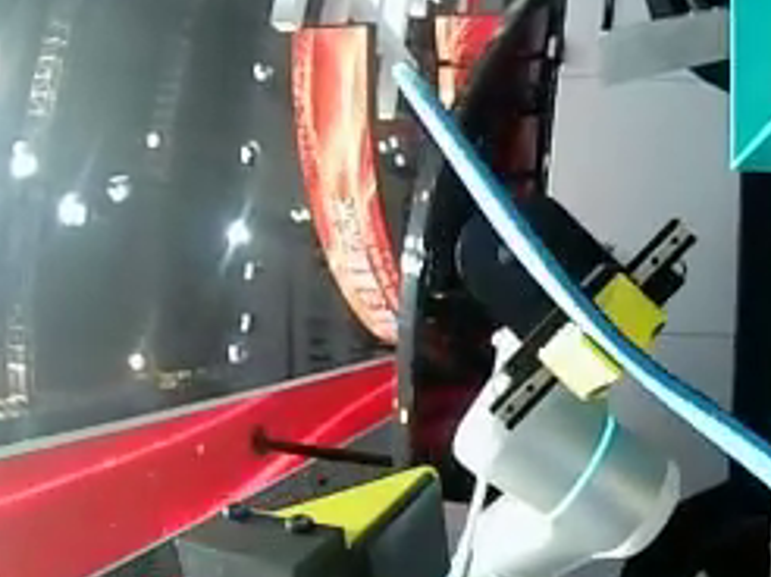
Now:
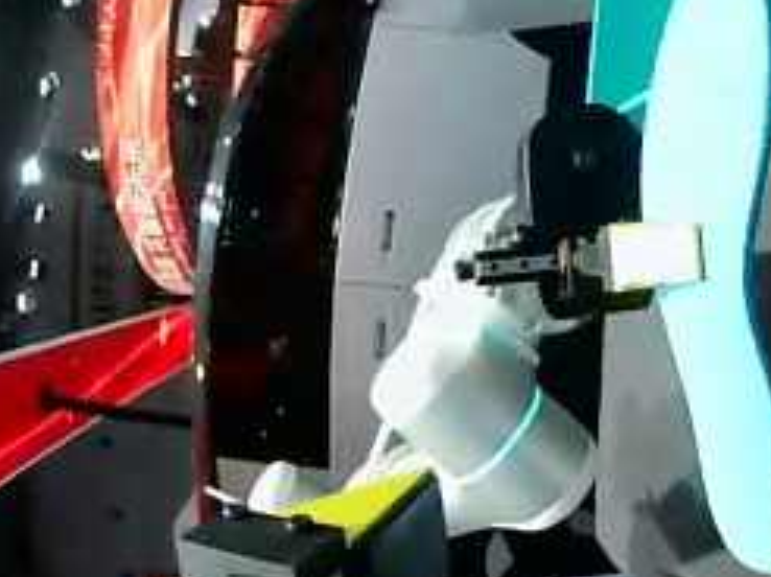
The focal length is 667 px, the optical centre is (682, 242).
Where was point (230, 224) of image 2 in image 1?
[431, 274]
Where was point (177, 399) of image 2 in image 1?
[383, 442]
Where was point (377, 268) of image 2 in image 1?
hidden
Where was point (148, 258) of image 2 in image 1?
[364, 310]
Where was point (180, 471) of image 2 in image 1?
hidden
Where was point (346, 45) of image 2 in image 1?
[534, 96]
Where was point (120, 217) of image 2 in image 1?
[334, 273]
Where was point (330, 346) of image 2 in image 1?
hidden
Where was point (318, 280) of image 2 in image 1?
hidden
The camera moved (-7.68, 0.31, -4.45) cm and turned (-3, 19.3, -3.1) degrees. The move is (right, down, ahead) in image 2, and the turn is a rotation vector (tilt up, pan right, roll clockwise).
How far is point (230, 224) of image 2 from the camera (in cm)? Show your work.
Same point in image 1: (431, 274)
Lens distortion: too large to triangulate
Depth by eye ≈ 215.3 cm
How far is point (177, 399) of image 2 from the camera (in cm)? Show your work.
Same point in image 1: (383, 442)
Lens distortion: too large to triangulate
Depth by eye ≈ 501.3 cm
